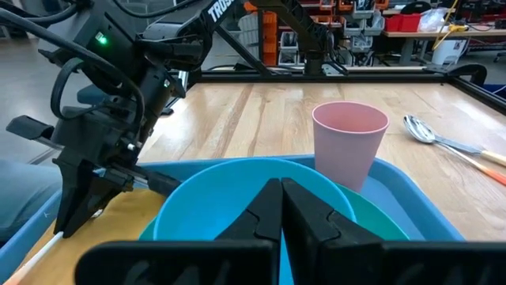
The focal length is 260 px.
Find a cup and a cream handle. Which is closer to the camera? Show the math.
Cup: pixel (350, 123), depth ≈ 31.7 cm
Cream handle: pixel (487, 154), depth ≈ 38.6 cm
Depths: 31.7 < 38.6
Closer: cup
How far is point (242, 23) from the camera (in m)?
2.62
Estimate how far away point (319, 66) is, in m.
0.74
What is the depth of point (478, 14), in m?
2.36
